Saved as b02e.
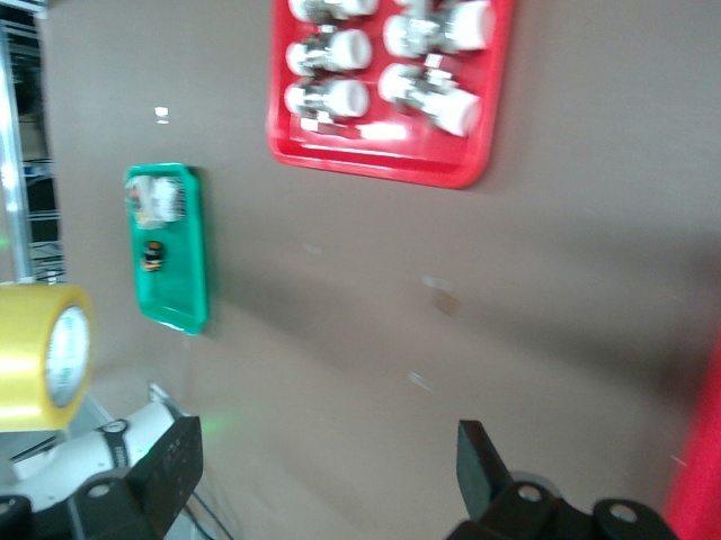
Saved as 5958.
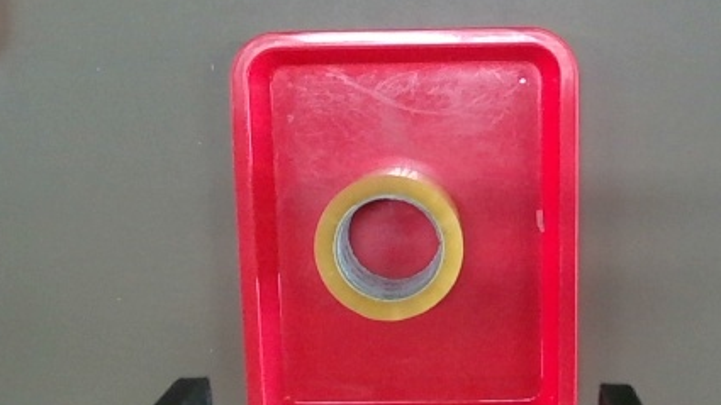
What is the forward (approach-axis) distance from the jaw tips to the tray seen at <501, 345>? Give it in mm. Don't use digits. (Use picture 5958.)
Three hundred seventy-one millimetres

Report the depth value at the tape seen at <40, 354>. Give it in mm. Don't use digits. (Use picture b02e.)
Two hundred sixty-nine millimetres

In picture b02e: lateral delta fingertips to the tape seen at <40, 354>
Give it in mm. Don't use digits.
One hundred ninety millimetres left

